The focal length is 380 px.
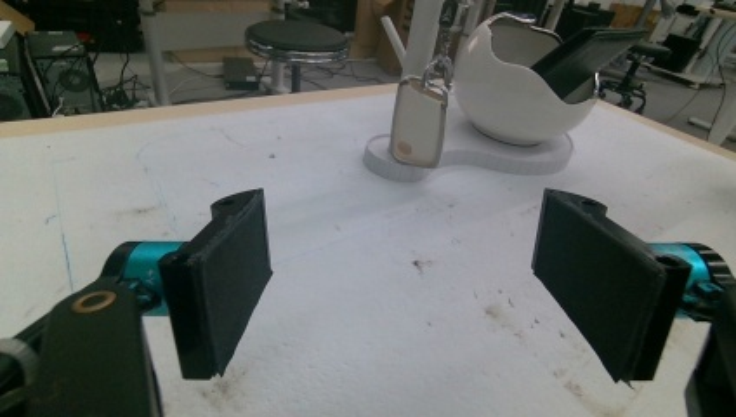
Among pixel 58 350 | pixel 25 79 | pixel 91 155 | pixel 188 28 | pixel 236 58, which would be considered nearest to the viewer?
pixel 58 350

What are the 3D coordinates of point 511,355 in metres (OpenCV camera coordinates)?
(0.073, 0.075, 0.191)

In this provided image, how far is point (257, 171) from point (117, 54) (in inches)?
97.26

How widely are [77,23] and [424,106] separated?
2606 mm

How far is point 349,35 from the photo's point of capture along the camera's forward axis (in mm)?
2728

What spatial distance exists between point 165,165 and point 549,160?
331 millimetres

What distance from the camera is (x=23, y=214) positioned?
0.22 m

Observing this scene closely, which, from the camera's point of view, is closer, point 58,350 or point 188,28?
point 58,350

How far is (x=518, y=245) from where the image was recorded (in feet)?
0.86

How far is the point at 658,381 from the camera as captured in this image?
0.627ft

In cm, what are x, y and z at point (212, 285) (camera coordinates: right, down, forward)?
(-3.0, 1.5, 7.2)

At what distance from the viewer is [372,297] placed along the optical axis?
208 millimetres

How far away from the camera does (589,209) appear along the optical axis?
0.09 m

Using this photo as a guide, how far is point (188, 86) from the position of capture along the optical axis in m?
2.03

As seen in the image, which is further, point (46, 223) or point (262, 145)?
point (262, 145)

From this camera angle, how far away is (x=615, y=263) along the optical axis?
0.07 meters

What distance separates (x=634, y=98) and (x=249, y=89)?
281.1 cm

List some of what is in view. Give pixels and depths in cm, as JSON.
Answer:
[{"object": "tag", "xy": [414, 122], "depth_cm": 29.1}, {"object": "bowl-shaped holder", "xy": [512, 86], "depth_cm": 31.6}]
